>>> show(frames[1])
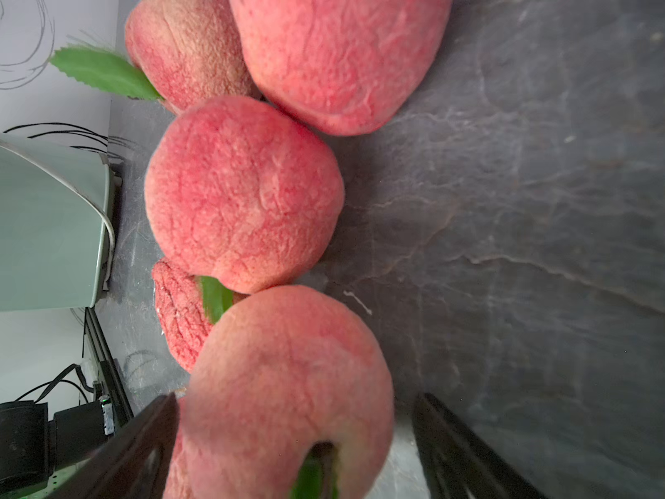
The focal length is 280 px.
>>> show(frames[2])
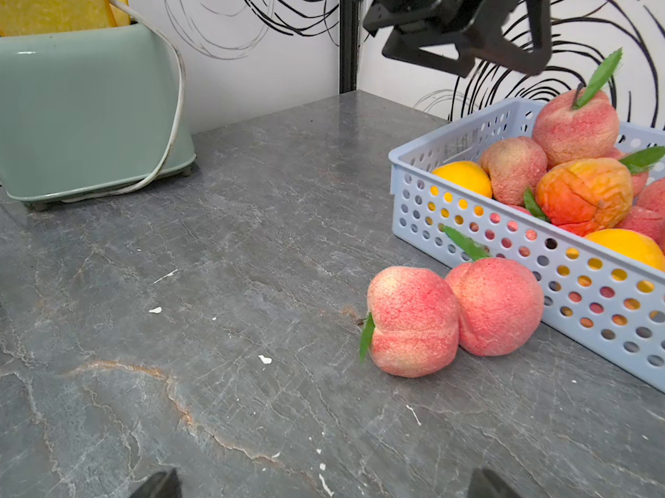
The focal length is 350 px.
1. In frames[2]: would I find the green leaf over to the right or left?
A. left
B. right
B
